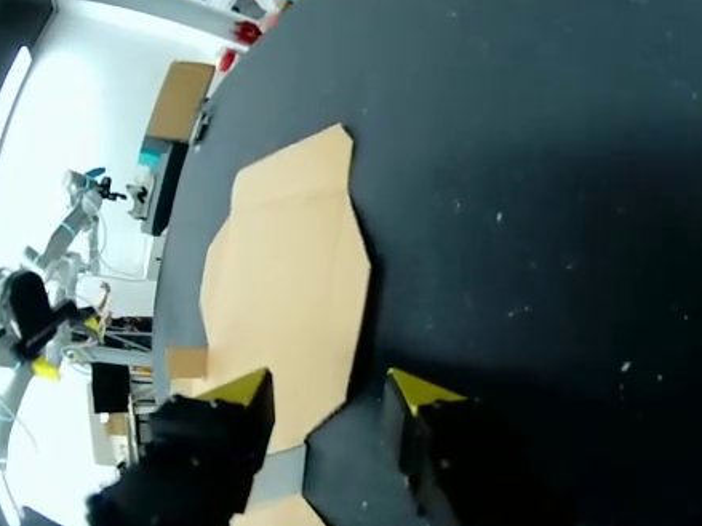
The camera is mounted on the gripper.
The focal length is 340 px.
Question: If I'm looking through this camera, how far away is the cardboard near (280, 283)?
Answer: roughly 0.217 m

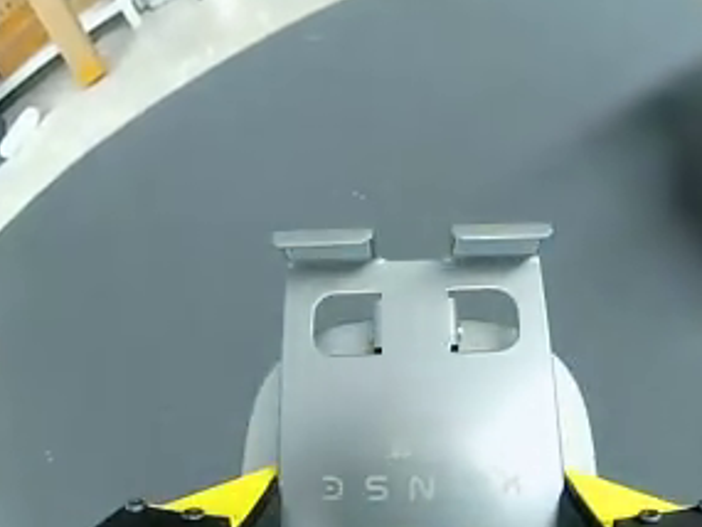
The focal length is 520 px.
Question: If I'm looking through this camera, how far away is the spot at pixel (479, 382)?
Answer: roughly 0.097 m

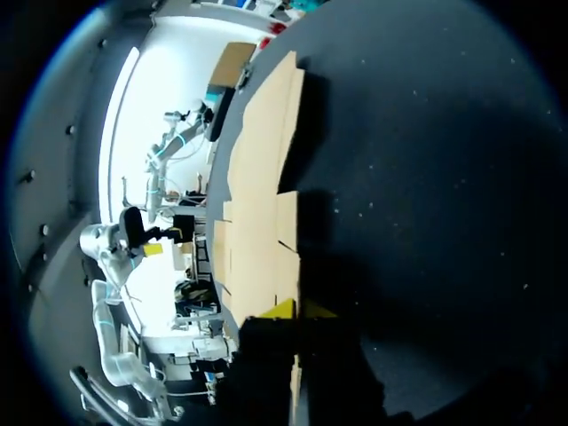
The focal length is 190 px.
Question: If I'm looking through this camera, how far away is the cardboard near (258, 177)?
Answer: roughly 0.183 m

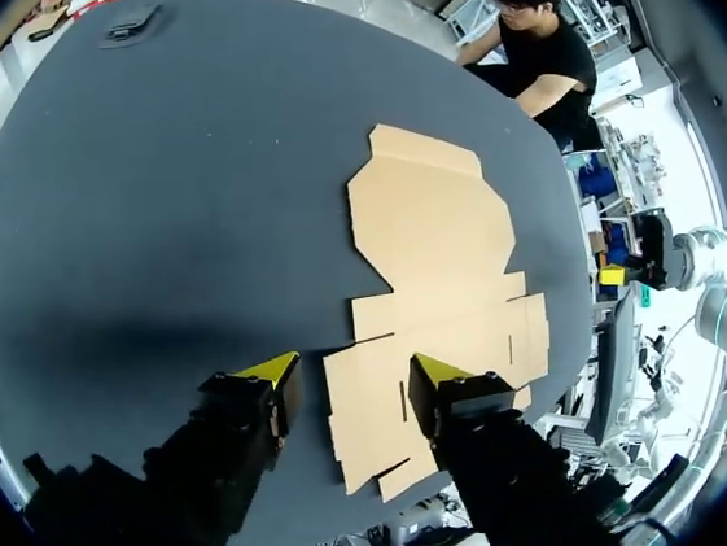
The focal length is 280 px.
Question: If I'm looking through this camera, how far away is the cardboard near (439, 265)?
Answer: roughly 0.280 m

